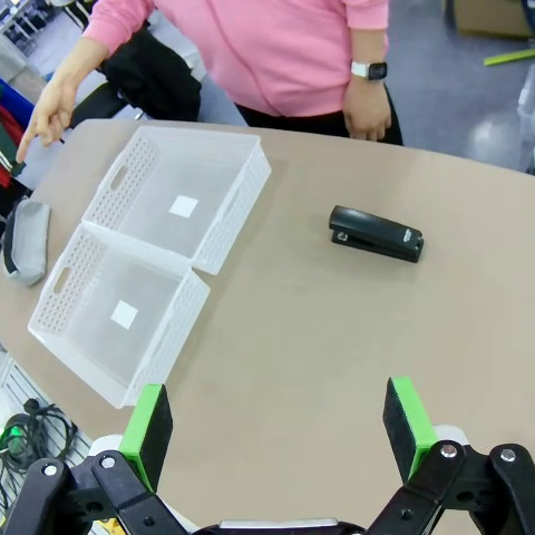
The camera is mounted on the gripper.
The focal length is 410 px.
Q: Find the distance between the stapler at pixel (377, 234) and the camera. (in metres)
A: 0.468 m
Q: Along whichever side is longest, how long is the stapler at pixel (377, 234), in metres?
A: 0.117 m
